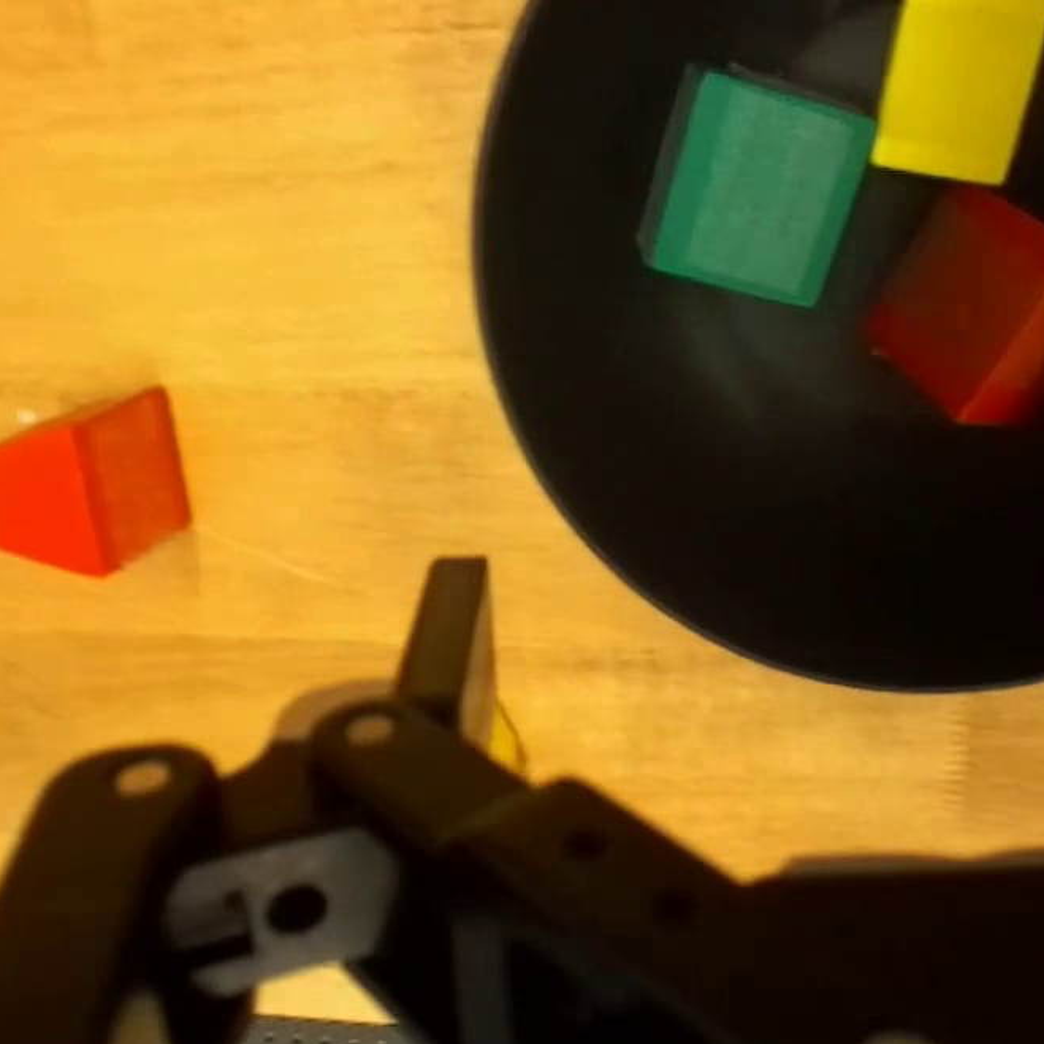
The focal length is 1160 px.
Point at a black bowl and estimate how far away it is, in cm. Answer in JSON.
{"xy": [906, 585], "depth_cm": 25.3}
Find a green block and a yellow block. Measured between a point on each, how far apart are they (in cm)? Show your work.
Green block: at (761, 198), depth ≈ 24.1 cm
Yellow block: at (962, 87), depth ≈ 22.9 cm
Difference in the image plane ≈ 4.2 cm
Depth difference = 24.1 - 22.9 = 1.2 cm
Distance = sqrt(difference in the image plane^2 + depth difference^2) = sqrt(4.2^2 + 1.2^2) = 4.4 cm
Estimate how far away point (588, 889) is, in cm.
8.2
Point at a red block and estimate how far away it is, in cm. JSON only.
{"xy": [984, 309], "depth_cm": 24.7}
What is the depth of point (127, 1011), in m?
0.079
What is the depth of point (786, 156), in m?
0.236
